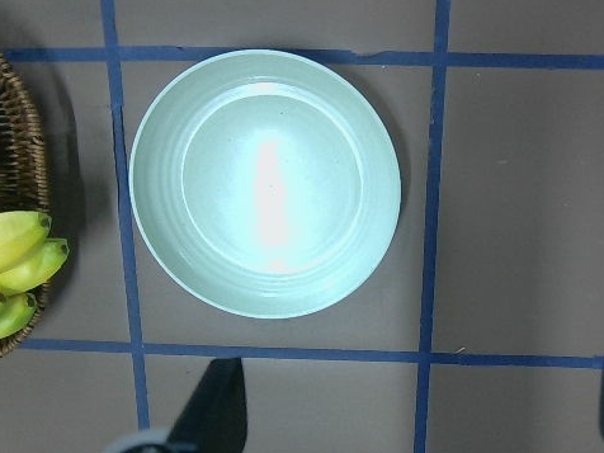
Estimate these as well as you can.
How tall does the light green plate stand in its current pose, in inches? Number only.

0.9

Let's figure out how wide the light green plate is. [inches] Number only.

7.7

